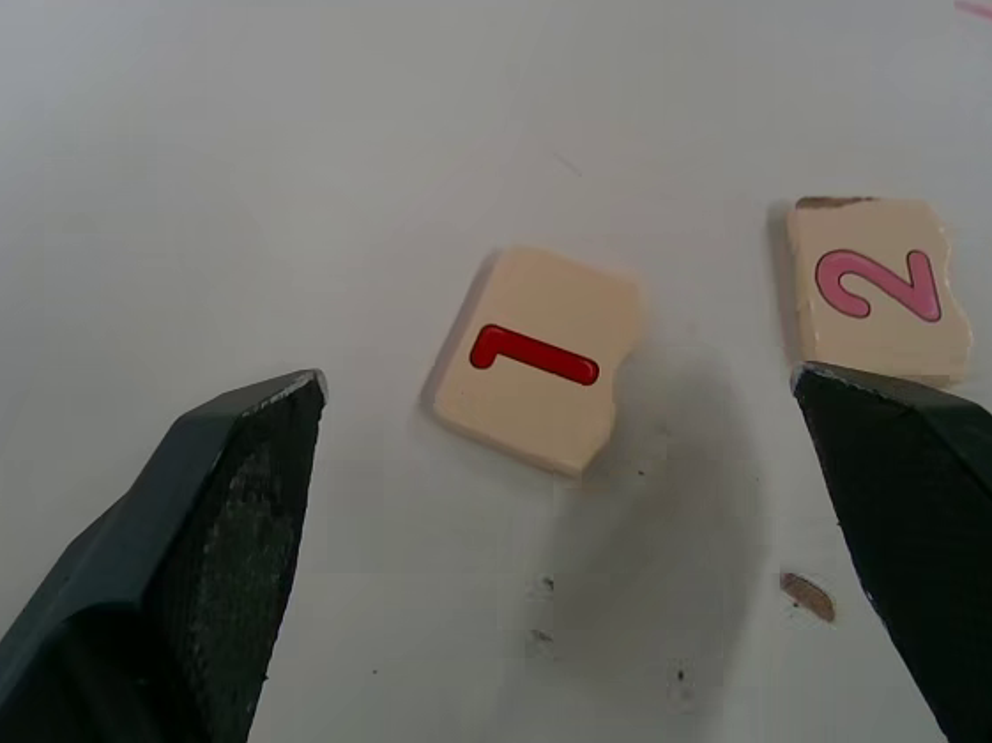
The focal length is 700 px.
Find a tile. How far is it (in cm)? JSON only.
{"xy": [879, 310], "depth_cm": 12.3}
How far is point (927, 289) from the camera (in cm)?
12.5
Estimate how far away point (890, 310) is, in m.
0.123
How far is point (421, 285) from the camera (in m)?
0.126
